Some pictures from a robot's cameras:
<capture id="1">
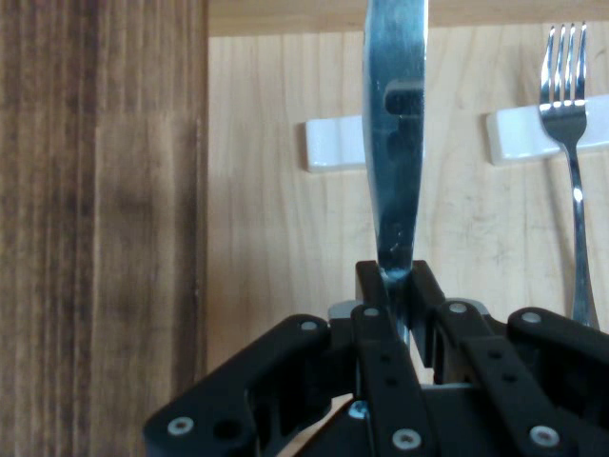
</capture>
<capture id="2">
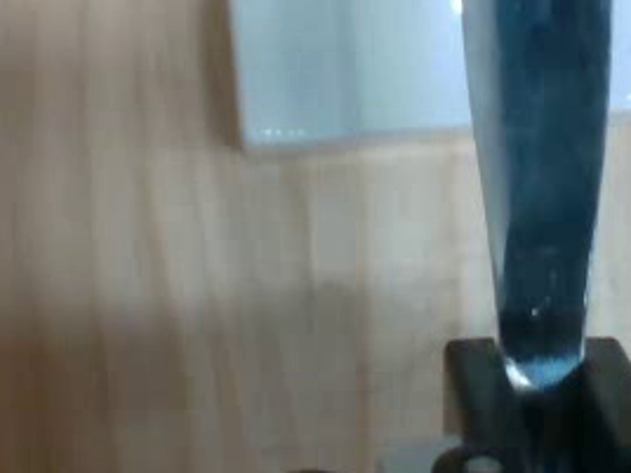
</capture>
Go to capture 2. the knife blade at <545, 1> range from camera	15.8 cm
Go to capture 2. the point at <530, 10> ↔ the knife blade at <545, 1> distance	0.2 cm
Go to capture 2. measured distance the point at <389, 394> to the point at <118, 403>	5.2 cm
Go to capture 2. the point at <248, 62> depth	25.7 cm
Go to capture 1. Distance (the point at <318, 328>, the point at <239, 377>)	2.8 cm
